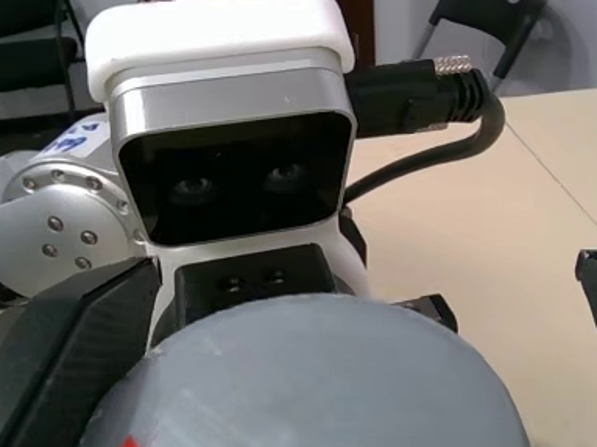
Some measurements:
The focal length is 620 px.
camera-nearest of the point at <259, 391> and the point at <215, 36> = point at <259, 391>
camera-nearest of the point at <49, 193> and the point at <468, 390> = point at <468, 390>
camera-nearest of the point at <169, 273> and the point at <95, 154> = point at <169, 273>
